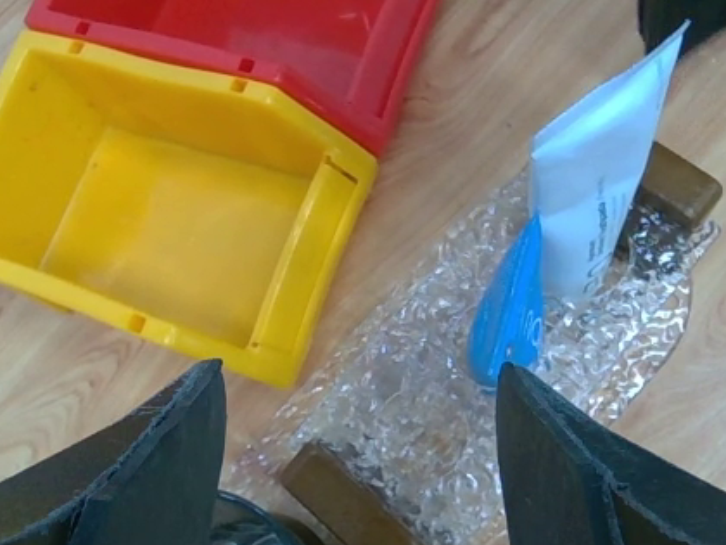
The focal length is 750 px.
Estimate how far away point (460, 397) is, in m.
0.348
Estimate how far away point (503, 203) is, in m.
0.374
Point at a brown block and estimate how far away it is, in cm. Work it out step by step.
Location: (344, 504)
Edges: (335, 533), (374, 492)
Span in pixels = sqrt((374 - 335)^2 + (533 - 492)^2) = 57 px
Physical span: about 2.1 cm
Depth = focal length * physical span / span in pixels = 750 * 2.1 / 57 = 27.6 cm
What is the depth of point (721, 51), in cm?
37.6
